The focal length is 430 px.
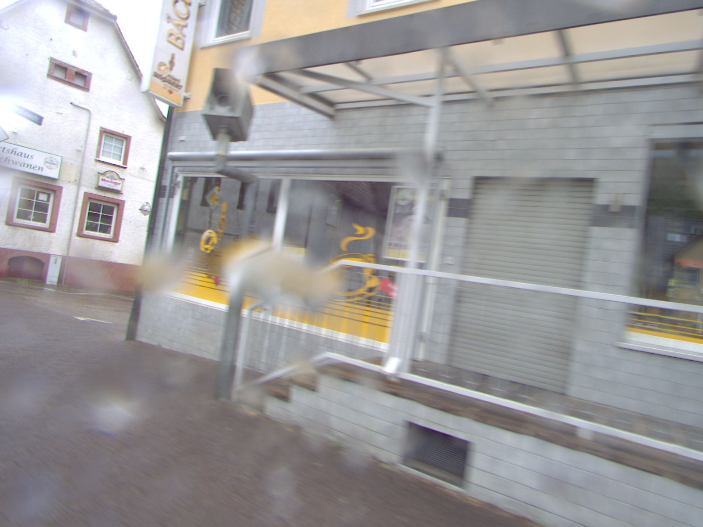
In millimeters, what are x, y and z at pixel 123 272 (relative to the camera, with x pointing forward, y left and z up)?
(17947, 9036, -381)

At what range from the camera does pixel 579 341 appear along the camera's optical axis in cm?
398

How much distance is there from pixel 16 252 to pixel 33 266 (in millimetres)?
676

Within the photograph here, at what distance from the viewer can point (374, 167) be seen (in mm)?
5253

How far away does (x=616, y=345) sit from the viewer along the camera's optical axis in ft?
12.4

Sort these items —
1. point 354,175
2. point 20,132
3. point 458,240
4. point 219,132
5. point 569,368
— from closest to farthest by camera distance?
point 569,368
point 219,132
point 458,240
point 354,175
point 20,132

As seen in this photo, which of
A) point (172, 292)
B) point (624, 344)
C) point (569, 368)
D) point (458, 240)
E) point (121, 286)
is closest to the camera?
point (624, 344)

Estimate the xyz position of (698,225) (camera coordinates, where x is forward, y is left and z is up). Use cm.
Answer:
(666, -562, 60)

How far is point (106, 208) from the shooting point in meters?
20.8

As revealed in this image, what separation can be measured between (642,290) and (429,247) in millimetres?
2545

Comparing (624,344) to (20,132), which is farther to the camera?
(20,132)

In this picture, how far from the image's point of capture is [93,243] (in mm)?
17222

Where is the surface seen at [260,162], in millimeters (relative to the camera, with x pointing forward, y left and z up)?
(6319, 1284, 1381)

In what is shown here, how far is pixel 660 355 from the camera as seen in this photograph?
11.7 ft

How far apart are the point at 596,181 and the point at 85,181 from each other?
17.9 metres

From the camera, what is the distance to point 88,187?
670 inches

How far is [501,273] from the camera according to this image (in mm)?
4551

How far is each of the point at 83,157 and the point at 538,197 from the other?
17.4m

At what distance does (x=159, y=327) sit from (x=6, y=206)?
454 inches

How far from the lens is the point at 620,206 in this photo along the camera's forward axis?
12.5 feet

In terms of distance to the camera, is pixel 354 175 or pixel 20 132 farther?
pixel 20 132

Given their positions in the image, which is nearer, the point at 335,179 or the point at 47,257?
the point at 335,179

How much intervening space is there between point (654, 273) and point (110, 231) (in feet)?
59.8
